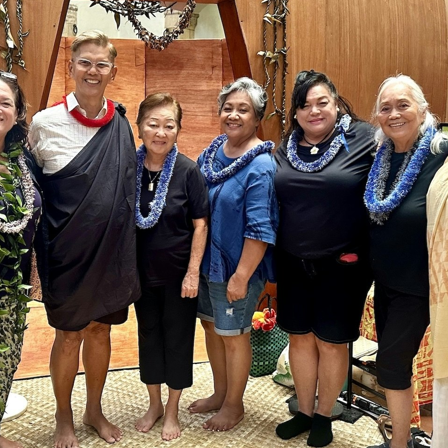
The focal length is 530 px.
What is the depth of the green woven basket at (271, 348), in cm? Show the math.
Edge pixels: (260, 329), (260, 376)
Physical size ~ 26.1 cm
Apparent size = 376 - 329 = 47 px
Depth = focal length * physical size / apparent size = 530 * 26.1 / 47 = 294.3 cm
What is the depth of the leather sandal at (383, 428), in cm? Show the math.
Edge pixels: (381, 414), (388, 441)
Physical size ~ 11.9 cm
Apparent size = sqrt((388 - 381)**2 + (441 - 414)**2) = 28 px
Depth = focal length * physical size / apparent size = 530 * 11.9 / 28 = 225.2 cm
